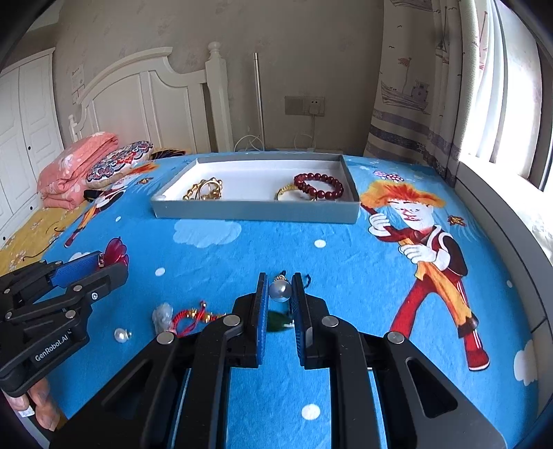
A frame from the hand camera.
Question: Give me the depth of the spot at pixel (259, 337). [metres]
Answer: 0.069 metres.

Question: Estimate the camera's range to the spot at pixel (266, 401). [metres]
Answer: 0.112 metres.

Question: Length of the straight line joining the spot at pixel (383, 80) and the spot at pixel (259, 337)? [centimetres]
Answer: 75.1 centimetres.

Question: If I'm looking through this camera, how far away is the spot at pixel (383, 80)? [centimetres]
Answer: 49.9 centimetres.

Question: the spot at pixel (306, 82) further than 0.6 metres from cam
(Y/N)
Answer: Y.

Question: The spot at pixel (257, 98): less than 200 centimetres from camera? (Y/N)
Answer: Y.

